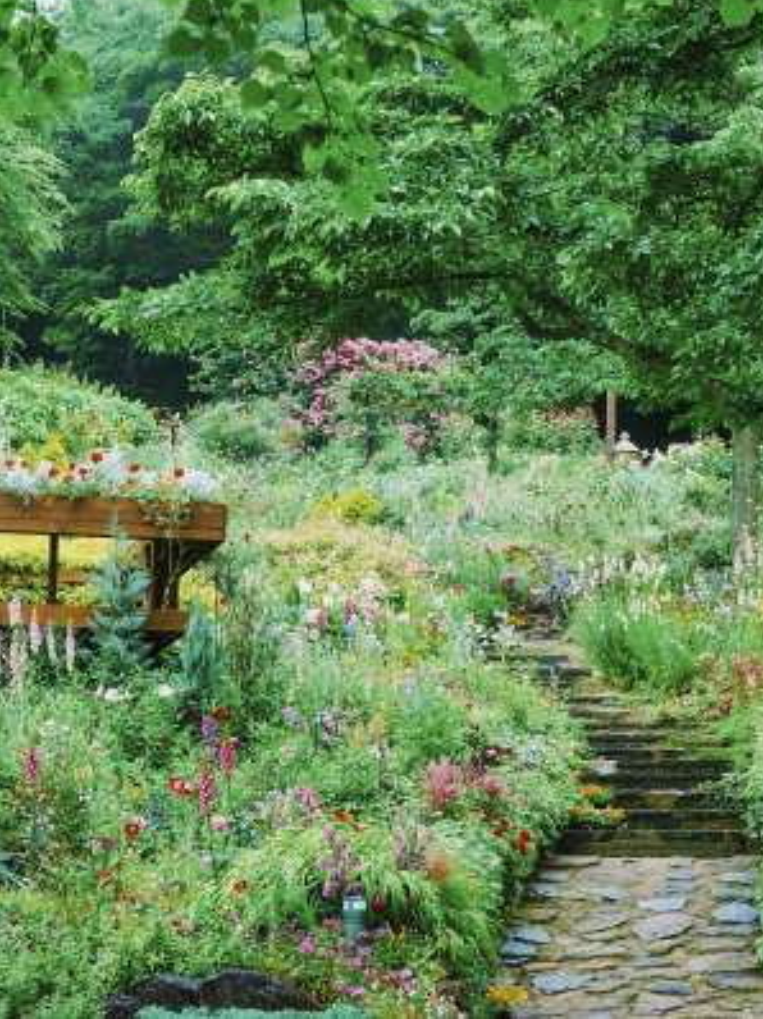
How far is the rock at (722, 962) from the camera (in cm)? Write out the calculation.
Endpoints: (689, 965), (755, 961)
True size ≈ 29.5 cm
Apparent size = √((755 − 689)² + (965 − 961)²) = 66 px
Focal length ≈ 1520 px
Depth = focal length × true size ÷ apparent size = 1520 × 29.5 ÷ 66 = 679.4 cm
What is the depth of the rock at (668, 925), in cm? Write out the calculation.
Endpoints: (635, 931), (694, 922)
True size ≈ 28.0 cm
Apparent size = √((694 − 635)² + (931 − 922)²) = 60 px
Depth = focal length × true size ÷ apparent size = 1520 × 28.0 ÷ 60 = 709.3 cm
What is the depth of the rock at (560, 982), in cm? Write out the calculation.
Endpoints: (533, 986), (589, 978)
True size ≈ 24.3 cm
Apparent size = √((589 − 533)² + (986 − 978)²) = 57 px
Depth = focal length × true size ÷ apparent size = 1520 × 24.3 ÷ 57 = 648.0 cm
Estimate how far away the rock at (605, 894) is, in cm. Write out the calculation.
Endpoints: (584, 895), (626, 895)
True size ≈ 21.2 cm
Apparent size = 626 − 584 = 42 px
Depth = focal length × true size ÷ apparent size = 1520 × 21.2 ÷ 42 = 767.2 cm
